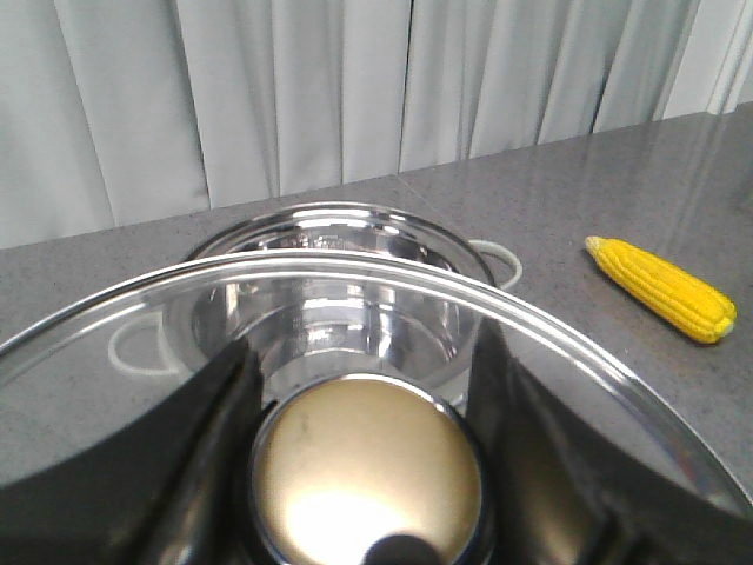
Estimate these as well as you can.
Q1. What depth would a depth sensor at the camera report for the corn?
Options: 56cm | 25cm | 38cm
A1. 56cm

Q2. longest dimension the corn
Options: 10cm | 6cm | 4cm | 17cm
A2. 17cm

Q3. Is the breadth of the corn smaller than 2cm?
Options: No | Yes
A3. No

